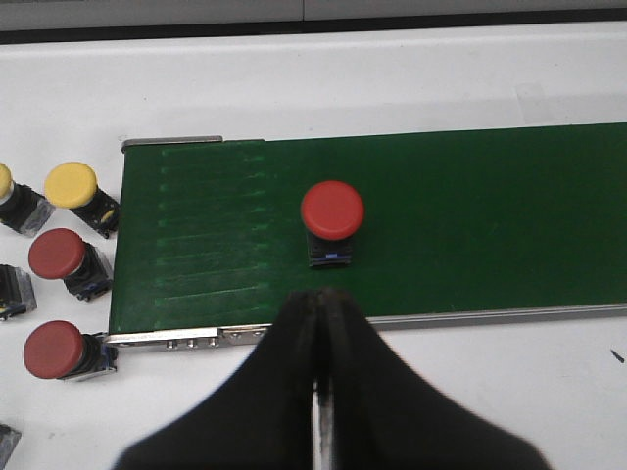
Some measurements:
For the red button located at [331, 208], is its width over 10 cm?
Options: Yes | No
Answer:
No
